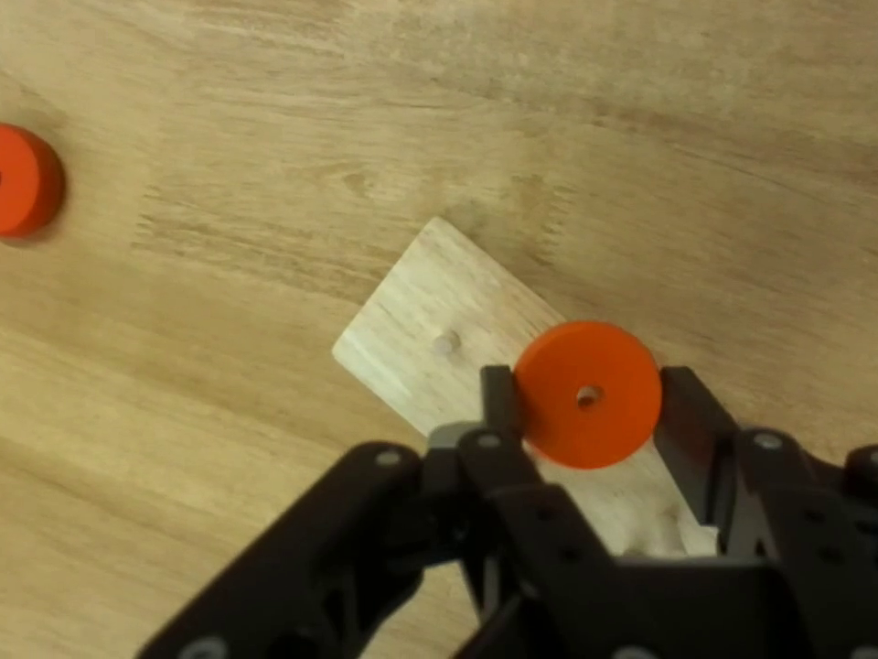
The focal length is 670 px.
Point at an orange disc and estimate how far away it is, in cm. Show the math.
Pixel: (606, 435)
Edge pixels: (581, 321), (599, 467)
Size in the image = sqrt((599 - 581)**2 + (467 - 321)**2) = 147 px
True size ~ 3.7 cm
Depth = focal length * true size / size in the image = 670 * 3.7 / 147 = 16.9 cm
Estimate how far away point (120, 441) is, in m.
0.23
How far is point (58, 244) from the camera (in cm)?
23.0
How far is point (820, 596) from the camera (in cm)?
7.8
